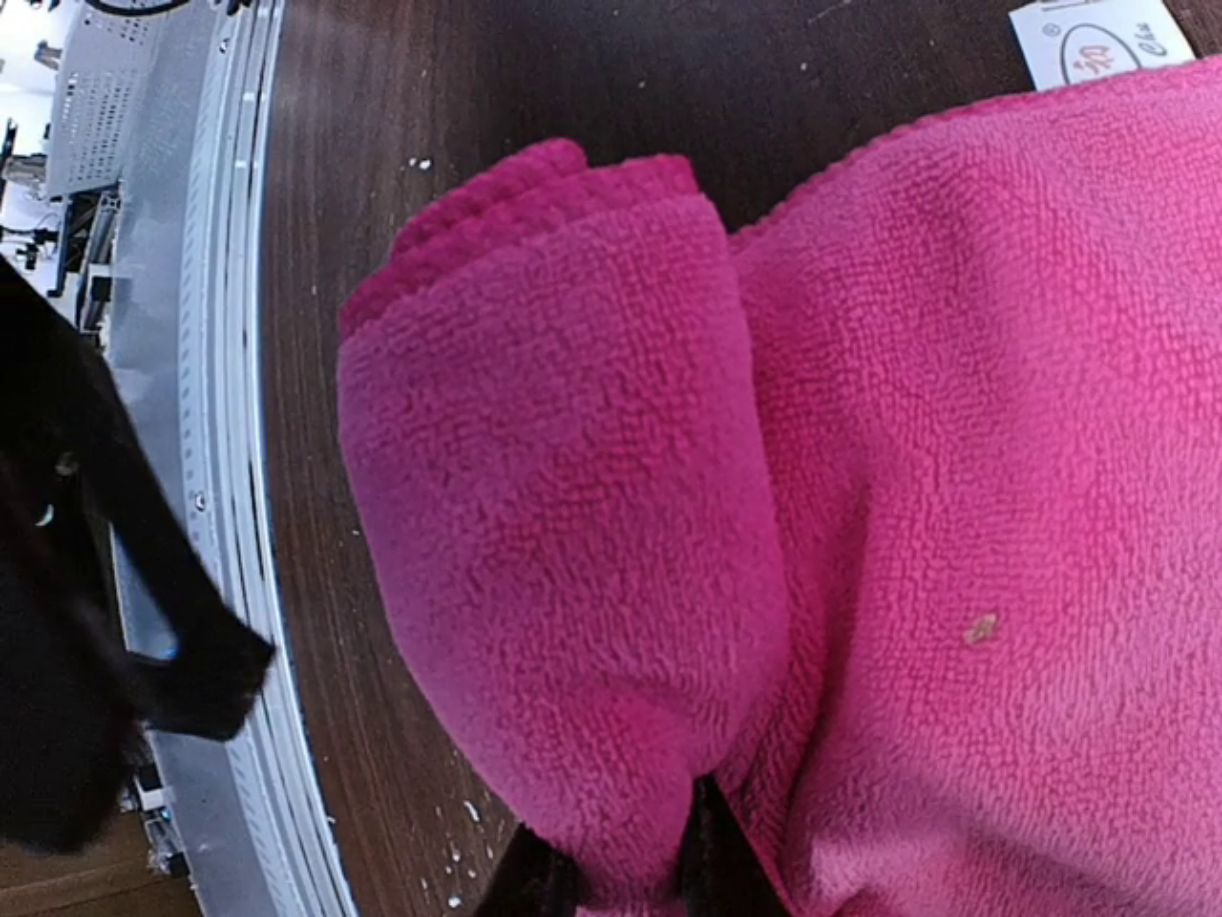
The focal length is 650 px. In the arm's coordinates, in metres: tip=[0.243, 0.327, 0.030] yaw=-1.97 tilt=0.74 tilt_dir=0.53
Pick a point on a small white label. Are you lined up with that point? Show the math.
Small white label: pixel (1075, 39)
Spot straight below the gripper: (704, 750)
Error right in the picture ≈ 0.071 m
Error up in the picture ≈ 0.113 m
Picture right, in the arm's axes = (cos(yaw), sin(yaw)) = (cos(-1.97), sin(-1.97)) = (-0.389, -0.921)
Picture up, in the arm's axes = (-sin(yaw), cos(yaw)) = (0.921, -0.389)
Move = error right · picture right + error up · picture up = 0.071 · (-0.389, -0.921) + 0.113 · (0.921, -0.389) = (0.076, -0.109) m
Goal = tip + move = (0.243, 0.327) + (0.076, -0.109) = (0.319, 0.218) m
Length of the move = √(0.076² + (-0.109)²) = 0.133 m
Lined up (within 0.02 m)? 0.133 ≥ 0.02, so no
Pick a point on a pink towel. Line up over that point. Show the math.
Pink towel: pixel (821, 507)
Spot straight below the gripper: (704, 750)
Error right in the picture ≈ 0.028 m
Error up in the picture ≈ 0.048 m
Picture right, in the arm's axes = (cos(yaw), sin(yaw)) = (cos(-1.97), sin(-1.97)) = (-0.389, -0.921)
Picture up, in the arm's axes = (-sin(yaw), cos(yaw)) = (0.921, -0.389)
Move = error right · picture right + error up · picture up = 0.028 · (-0.389, -0.921) + 0.048 · (0.921, -0.389) = (0.033, -0.044) m
Goal = tip + move = (0.243, 0.327) + (0.033, -0.044) = (0.276, 0.283) m
Length of the move = √(0.033² + (-0.044)²) = 0.055 m
Lined up before the move (within 0.02 m)? 0.055 ≥ 0.02, so no
